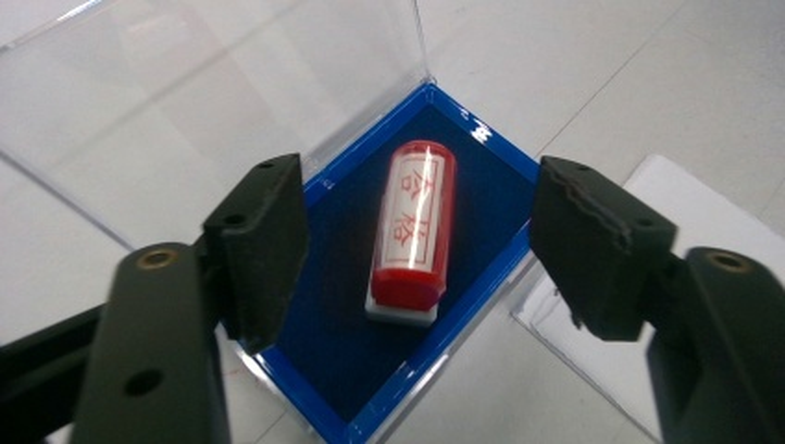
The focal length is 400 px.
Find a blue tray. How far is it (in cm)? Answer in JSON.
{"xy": [345, 363], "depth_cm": 13.8}
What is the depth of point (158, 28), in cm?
21.0
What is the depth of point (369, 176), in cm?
16.6
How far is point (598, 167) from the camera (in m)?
0.187
